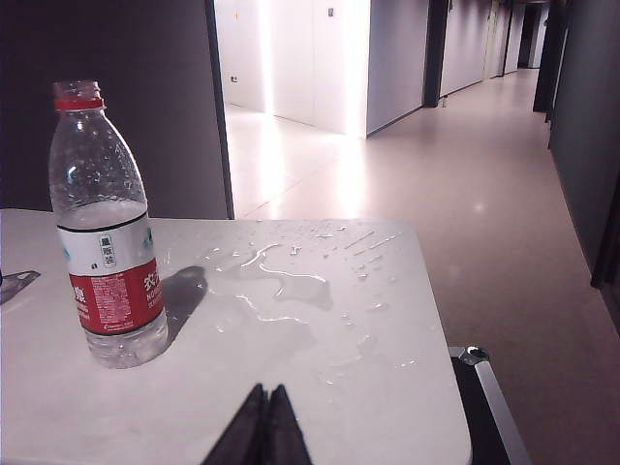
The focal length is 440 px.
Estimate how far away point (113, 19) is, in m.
1.807
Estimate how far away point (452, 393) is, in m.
0.346
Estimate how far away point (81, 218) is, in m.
0.321
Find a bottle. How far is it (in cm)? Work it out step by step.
Pixel: (98, 196)
Edge pixels: (71, 81), (136, 364)
Span in pixels = √((136 − 71)² + (364 − 81)²) = 290 px
Actual span ≈ 22.9 cm
Distance = focal length × actual span / span in pixels = 440 × 22.9 / 290 = 34.7 cm
